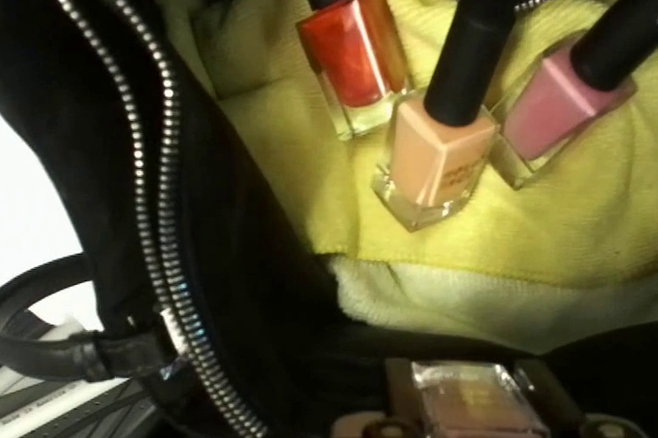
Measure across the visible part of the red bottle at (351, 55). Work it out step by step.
Physical size: about 3.1 cm
Edge pixels: (314, 70), (398, 37)
Size in the image = sqrt((398 - 314)^2 + (70 - 37)^2) = 90 px
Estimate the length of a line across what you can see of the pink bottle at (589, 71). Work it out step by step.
Physical size: about 2.6 cm
Edge pixels: (564, 40), (618, 106)
Size in the image = sqrt((618 - 564)^2 + (106 - 40)^2) = 85 px
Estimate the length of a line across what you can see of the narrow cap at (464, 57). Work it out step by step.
Physical size: about 1.7 cm
Edge pixels: (441, 49), (494, 69)
Size in the image = sqrt((494 - 441)^2 + (69 - 49)^2) = 57 px
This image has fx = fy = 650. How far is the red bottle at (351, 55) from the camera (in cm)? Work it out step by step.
Distance = focal length * physical size / size in the image = 650 * 3.1 / 90 = 22.4 cm
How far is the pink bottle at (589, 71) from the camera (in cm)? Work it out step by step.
Distance = focal length * physical size / size in the image = 650 * 2.6 / 85 = 19.9 cm
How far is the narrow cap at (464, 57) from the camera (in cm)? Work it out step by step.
Distance = focal length * physical size / size in the image = 650 * 1.7 / 57 = 19.4 cm
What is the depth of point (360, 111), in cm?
23.1
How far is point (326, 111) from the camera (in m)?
0.24
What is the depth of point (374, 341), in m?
0.23
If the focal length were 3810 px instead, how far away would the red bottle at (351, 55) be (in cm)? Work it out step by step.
Distance = focal length * physical size / size in the image = 3810 * 3.1 / 90 = 131.2 cm
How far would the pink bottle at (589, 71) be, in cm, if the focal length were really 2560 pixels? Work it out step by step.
Distance = focal length * physical size / size in the image = 2560 * 2.6 / 85 = 78.3 cm
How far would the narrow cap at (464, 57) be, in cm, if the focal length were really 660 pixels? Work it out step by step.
Distance = focal length * physical size / size in the image = 660 * 1.7 / 57 = 19.7 cm
